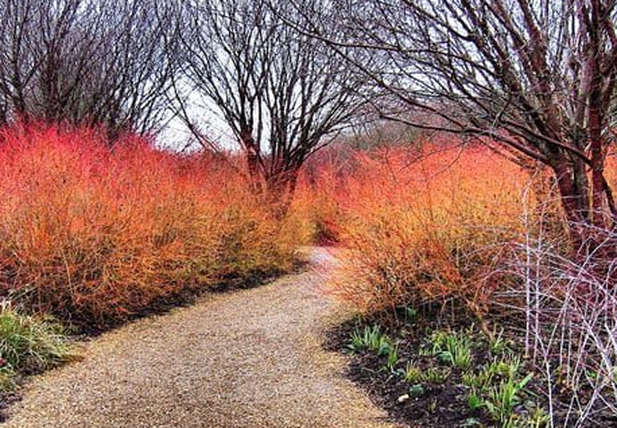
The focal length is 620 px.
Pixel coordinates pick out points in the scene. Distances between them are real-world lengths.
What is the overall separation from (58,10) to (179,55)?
6.26 feet

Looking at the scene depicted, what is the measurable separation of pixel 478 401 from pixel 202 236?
4.19m

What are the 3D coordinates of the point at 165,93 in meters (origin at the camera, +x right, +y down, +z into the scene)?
(-2.50, -2.09, 10.75)

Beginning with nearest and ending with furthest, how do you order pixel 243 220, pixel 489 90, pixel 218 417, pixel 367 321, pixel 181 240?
pixel 218 417
pixel 489 90
pixel 367 321
pixel 181 240
pixel 243 220

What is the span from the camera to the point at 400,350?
430 centimetres

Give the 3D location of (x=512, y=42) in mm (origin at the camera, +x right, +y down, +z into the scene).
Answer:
(1304, -1096, 3996)

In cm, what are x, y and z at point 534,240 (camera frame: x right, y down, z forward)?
(148, 17, 407)

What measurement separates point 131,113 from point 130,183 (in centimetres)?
475

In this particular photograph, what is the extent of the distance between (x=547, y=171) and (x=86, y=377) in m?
3.82

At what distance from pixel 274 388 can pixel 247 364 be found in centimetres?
54

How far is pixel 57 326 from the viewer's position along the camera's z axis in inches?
193

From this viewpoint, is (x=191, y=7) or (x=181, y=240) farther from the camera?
(x=191, y=7)

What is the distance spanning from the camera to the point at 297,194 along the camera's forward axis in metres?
10.7

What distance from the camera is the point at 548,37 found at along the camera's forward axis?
14.1 feet

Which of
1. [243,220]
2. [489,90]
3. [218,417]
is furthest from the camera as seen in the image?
[243,220]

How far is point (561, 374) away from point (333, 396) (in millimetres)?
1293

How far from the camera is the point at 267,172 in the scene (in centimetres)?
939

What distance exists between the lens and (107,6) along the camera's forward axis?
33.1 ft

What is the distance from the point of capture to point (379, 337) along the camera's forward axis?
4.63 meters

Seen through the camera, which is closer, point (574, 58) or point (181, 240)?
point (574, 58)

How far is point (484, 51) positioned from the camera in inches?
151

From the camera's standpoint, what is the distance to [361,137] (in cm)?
1506
